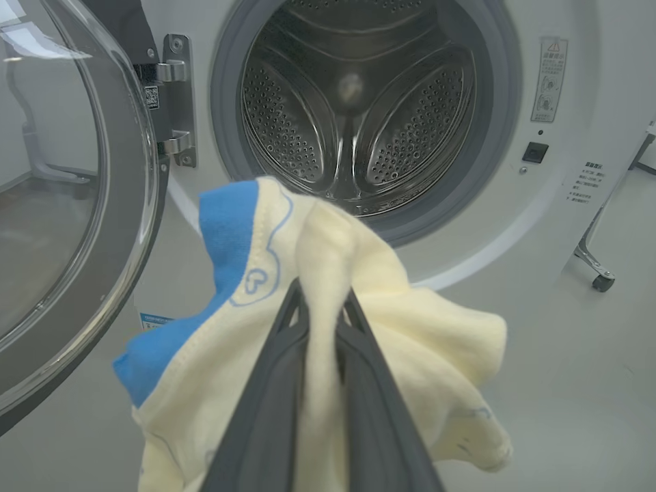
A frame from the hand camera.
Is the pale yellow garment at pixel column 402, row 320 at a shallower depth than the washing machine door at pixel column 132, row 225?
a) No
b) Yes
b) Yes
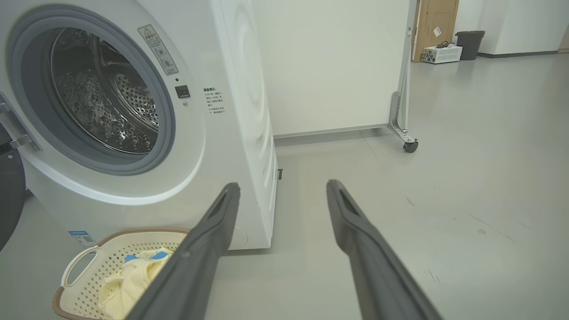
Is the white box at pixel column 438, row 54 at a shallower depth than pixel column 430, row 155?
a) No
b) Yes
a) No
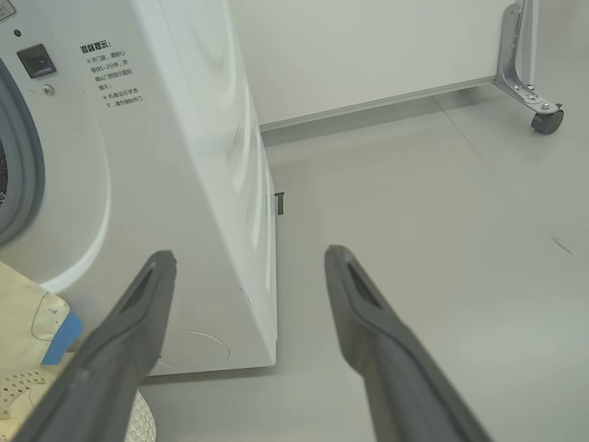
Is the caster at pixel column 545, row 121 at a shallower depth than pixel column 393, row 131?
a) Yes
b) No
a) Yes
